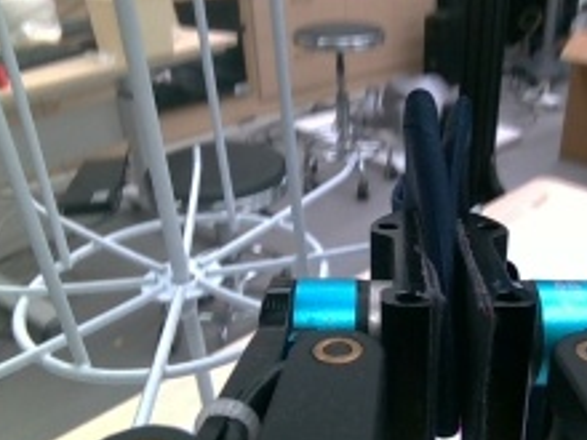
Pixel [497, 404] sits 0.08 m from the camera.
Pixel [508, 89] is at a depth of 3.29 m.
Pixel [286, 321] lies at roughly 0.08 m from the camera.
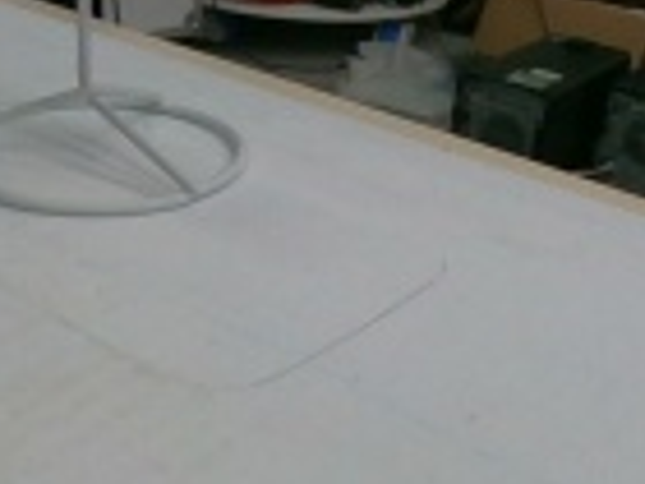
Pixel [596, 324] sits 0.36 m from the camera.
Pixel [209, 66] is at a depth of 0.62 m.
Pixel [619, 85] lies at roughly 1.78 m from the camera.
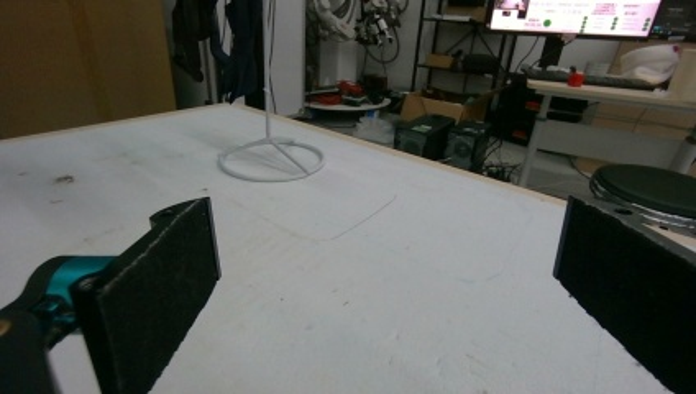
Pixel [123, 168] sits 0.43 m from the camera.
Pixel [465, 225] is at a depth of 0.35 m.
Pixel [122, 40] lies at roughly 1.74 m from the camera.
